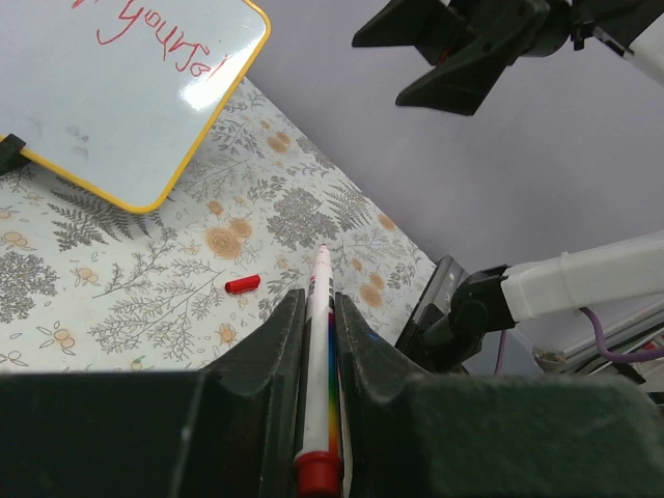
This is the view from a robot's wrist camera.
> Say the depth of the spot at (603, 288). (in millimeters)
about 409 millimeters
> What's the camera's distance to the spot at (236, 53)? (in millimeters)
about 443 millimeters
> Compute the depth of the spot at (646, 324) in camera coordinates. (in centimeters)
about 67.0 centimeters
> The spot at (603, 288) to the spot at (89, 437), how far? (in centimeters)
about 48.5 centimeters
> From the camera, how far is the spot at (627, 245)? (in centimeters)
about 40.0 centimeters
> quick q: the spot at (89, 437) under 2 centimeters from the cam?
no
